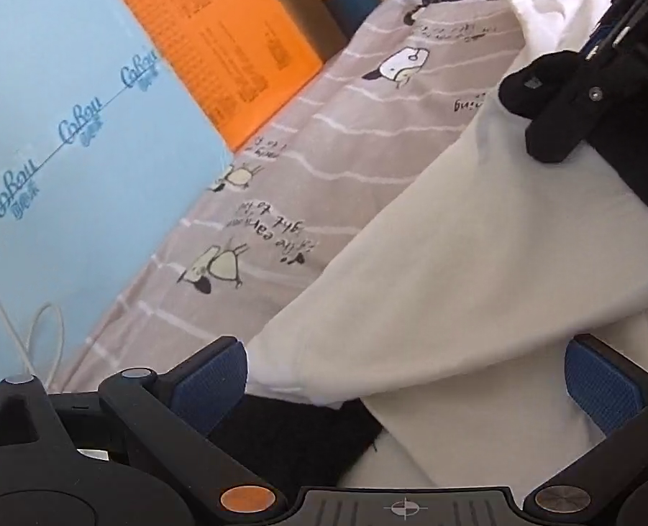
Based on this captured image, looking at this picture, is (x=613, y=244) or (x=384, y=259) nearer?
(x=613, y=244)

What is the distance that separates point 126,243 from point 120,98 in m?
0.129

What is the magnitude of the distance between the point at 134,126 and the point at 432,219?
1.130 feet

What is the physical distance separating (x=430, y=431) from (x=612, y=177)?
0.101 m

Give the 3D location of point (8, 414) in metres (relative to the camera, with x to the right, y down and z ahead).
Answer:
(-0.061, 0.030, 0.087)

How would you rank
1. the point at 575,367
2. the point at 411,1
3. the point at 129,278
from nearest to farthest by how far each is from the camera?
the point at 575,367, the point at 129,278, the point at 411,1

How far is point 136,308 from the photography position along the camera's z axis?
379 mm

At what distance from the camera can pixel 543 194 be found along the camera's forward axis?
0.171 metres

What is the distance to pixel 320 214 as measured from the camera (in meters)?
0.327

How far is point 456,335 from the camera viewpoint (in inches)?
6.47

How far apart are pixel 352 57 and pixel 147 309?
0.377m

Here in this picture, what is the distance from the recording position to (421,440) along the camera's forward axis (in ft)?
0.541

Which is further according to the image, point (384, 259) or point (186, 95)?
point (186, 95)

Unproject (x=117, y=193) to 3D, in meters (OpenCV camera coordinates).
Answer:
(-0.176, -0.054, 0.428)

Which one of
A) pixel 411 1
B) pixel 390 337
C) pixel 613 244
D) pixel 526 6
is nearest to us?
pixel 613 244

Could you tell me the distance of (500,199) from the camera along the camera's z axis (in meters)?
0.184

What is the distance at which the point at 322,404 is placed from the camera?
193 mm

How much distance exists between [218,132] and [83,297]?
22.9 centimetres

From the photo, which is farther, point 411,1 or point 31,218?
point 411,1

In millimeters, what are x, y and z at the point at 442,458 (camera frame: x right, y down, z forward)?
(35, 61, 155)

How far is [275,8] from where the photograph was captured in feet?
2.006

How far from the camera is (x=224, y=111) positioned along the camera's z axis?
58.9cm

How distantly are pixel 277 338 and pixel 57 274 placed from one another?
250 millimetres
